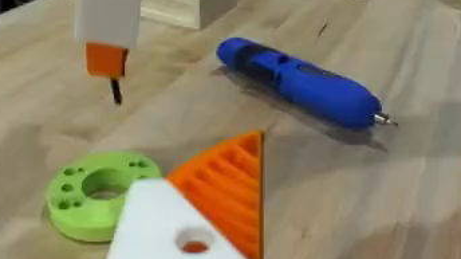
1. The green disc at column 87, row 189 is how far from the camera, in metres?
Close to 0.388 m.
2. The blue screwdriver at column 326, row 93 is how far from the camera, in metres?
Close to 0.478 m.
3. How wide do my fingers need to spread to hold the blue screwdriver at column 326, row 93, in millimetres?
Approximately 44 mm.
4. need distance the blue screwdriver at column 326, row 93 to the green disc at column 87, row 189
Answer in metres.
Straight line: 0.236 m.
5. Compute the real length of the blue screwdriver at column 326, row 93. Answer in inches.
Estimated 8.5 in.
